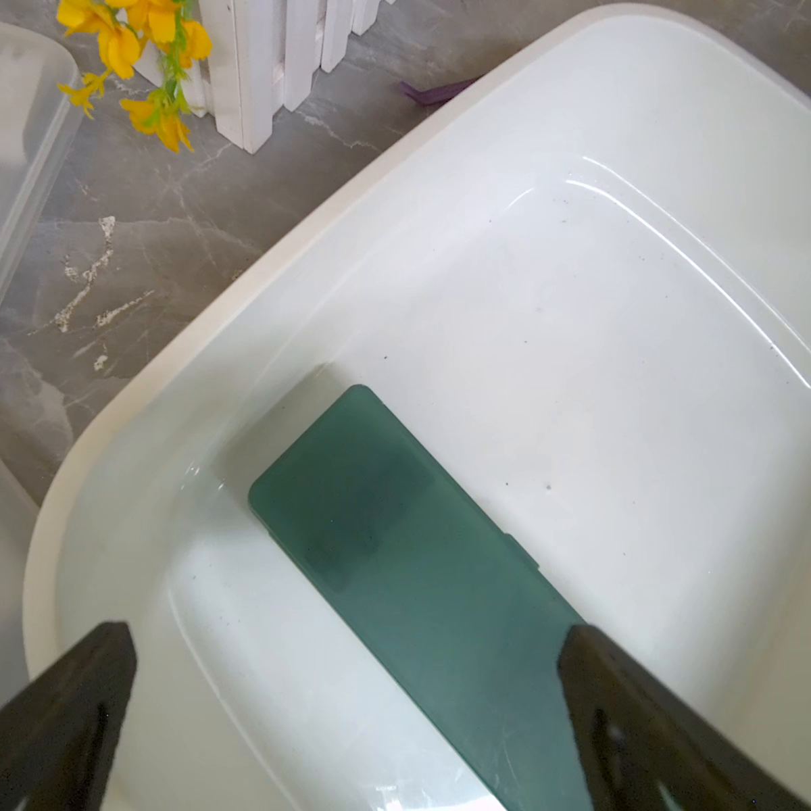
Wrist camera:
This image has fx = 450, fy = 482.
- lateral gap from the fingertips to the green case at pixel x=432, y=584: Right by 3.8 centimeters.
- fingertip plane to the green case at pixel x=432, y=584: 6.9 centimeters.
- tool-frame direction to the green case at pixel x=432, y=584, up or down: Down.
